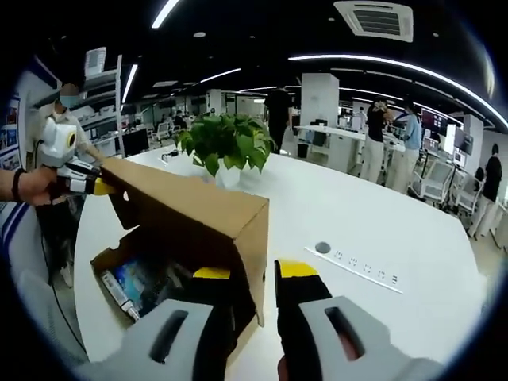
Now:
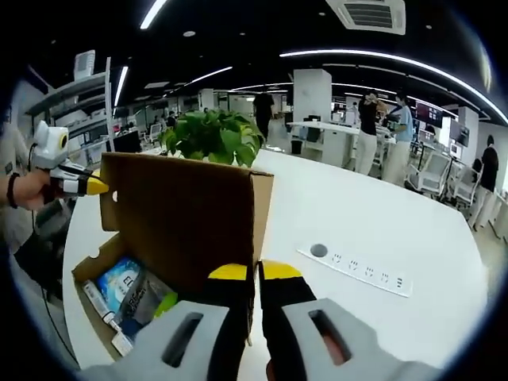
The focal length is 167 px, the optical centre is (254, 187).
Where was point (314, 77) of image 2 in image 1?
[322, 81]
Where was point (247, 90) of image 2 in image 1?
[254, 92]
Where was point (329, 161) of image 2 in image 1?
[334, 166]
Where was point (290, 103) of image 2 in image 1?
[298, 106]
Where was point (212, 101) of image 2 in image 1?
[220, 101]
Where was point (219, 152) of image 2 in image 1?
[233, 155]
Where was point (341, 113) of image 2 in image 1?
[348, 118]
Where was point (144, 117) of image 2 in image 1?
[152, 115]
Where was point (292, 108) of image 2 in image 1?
[299, 111]
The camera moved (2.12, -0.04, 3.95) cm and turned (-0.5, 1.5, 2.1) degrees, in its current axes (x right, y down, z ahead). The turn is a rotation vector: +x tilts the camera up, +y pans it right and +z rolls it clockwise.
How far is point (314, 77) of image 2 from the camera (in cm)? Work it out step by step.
Match in image 1: (322, 81)
Lens distortion: too large to triangulate
Depth ~ 426.1 cm
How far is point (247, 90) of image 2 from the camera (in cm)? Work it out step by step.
Match in image 1: (254, 92)
Lens distortion: too large to triangulate
Depth ~ 525.6 cm
